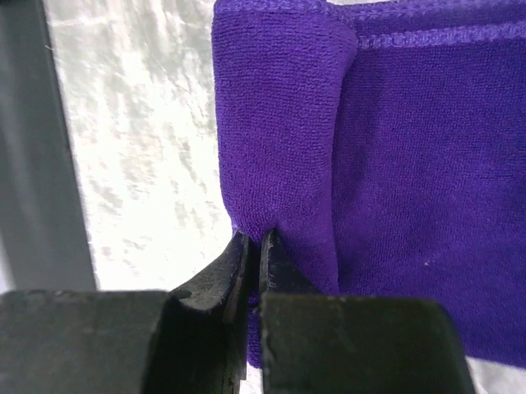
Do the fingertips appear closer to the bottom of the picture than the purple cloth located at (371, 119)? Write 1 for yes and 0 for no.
1.

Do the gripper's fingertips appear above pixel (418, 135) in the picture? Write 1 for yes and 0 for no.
0.

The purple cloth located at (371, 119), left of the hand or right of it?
Pretty sure it's right.

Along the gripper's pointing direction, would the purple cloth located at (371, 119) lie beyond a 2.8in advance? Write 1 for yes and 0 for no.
0

